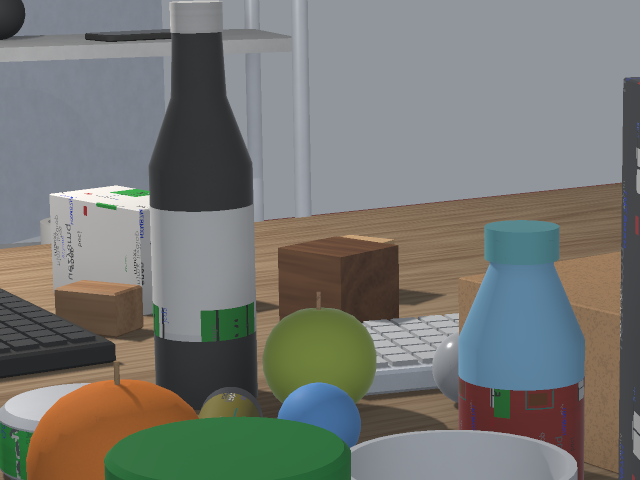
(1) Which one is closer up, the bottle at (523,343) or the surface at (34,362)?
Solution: bottle at (523,343)
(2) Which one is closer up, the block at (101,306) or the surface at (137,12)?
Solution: block at (101,306)
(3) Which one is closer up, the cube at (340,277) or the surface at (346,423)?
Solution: surface at (346,423)
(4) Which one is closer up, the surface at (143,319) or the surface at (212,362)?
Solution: surface at (212,362)
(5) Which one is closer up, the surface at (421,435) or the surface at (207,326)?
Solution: surface at (421,435)
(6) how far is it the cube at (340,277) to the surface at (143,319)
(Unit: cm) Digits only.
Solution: 16.9
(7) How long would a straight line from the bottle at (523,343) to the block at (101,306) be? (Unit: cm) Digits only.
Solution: 55.6
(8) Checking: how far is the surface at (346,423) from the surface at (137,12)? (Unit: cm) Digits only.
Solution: 541.1
